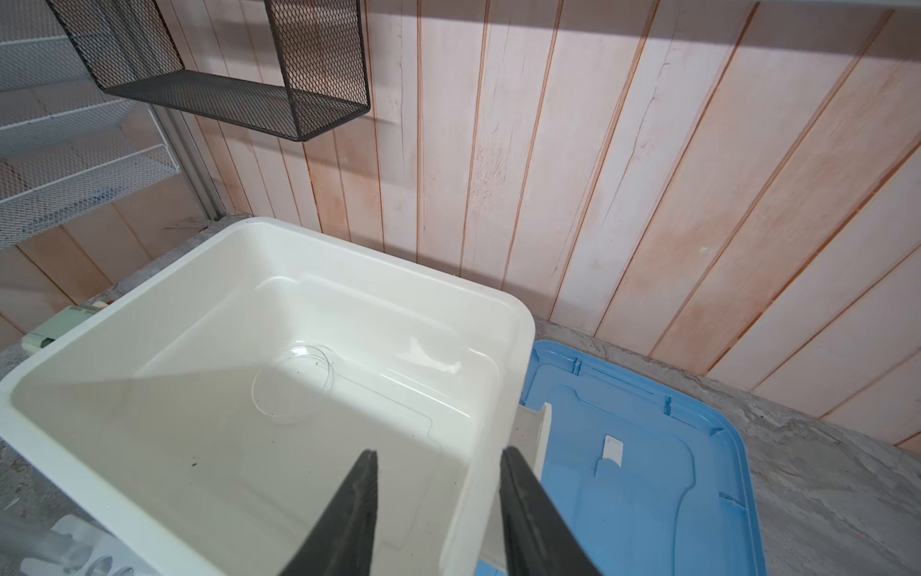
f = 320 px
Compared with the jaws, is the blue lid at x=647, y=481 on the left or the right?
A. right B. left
A
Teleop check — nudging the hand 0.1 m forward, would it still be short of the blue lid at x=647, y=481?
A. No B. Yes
B
